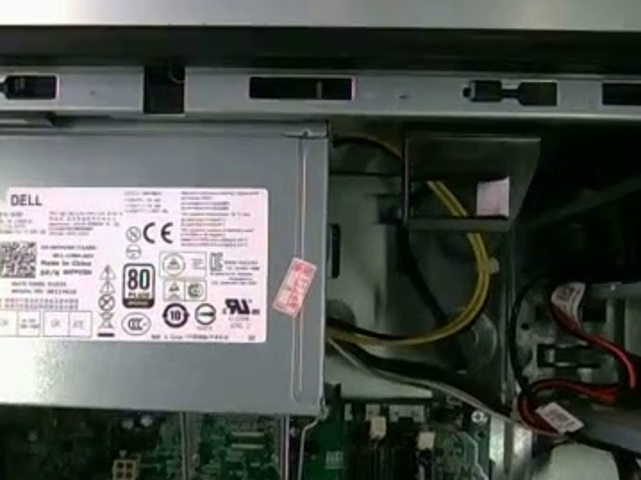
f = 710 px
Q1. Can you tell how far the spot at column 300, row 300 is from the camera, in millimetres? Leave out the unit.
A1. 194

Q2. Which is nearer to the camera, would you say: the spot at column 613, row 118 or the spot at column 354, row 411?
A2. spot at column 613, row 118

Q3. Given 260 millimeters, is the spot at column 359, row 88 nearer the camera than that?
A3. Yes.

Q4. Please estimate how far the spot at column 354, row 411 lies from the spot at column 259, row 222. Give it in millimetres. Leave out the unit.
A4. 166

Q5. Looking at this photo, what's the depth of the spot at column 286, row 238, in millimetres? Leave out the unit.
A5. 196

